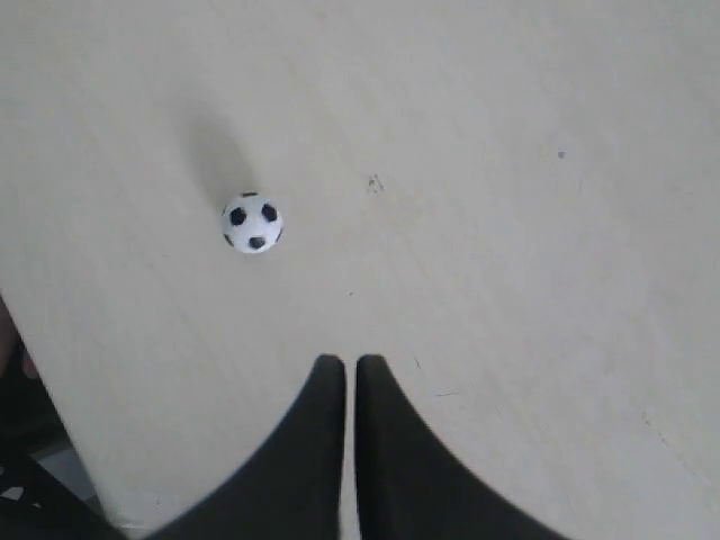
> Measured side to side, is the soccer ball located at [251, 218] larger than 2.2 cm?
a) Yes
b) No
a
